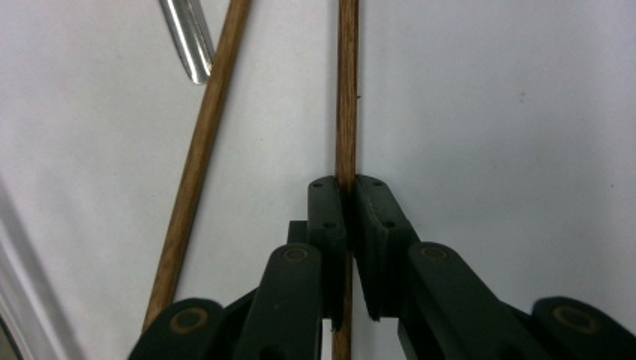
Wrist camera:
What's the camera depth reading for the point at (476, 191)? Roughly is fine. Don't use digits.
Four inches.

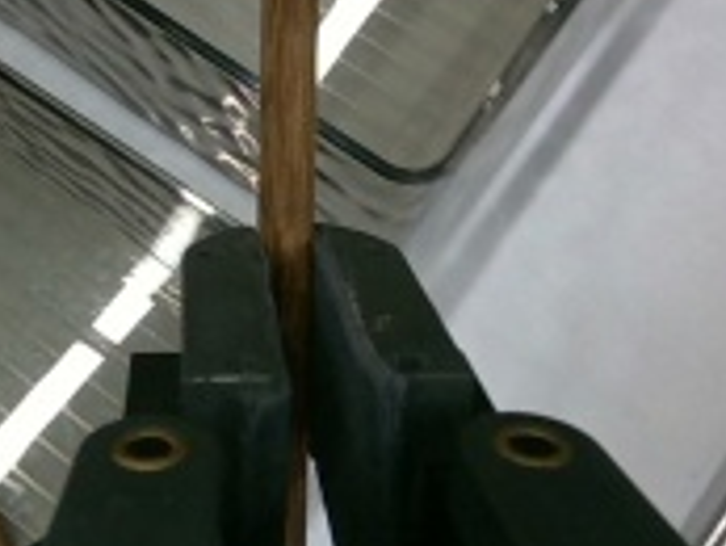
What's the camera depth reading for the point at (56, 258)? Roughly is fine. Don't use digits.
Ten inches.

